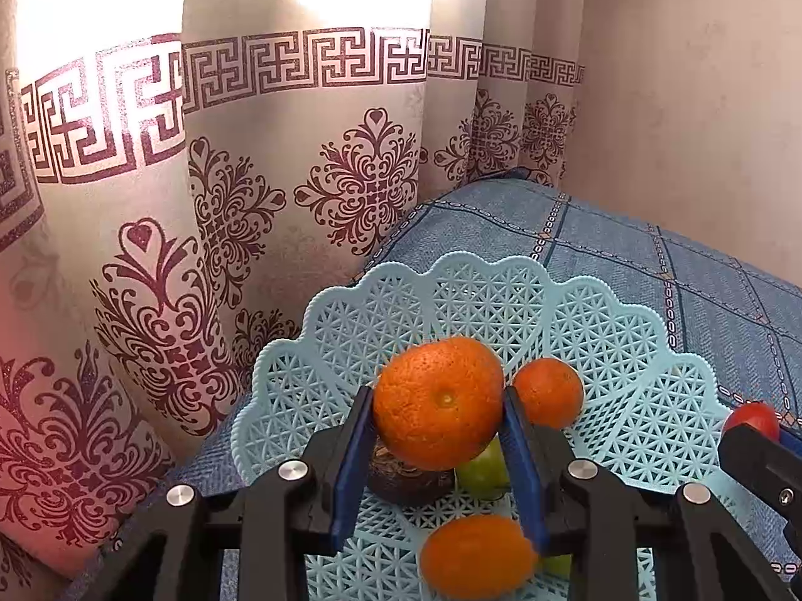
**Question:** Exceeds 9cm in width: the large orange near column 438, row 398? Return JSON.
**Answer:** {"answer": false}

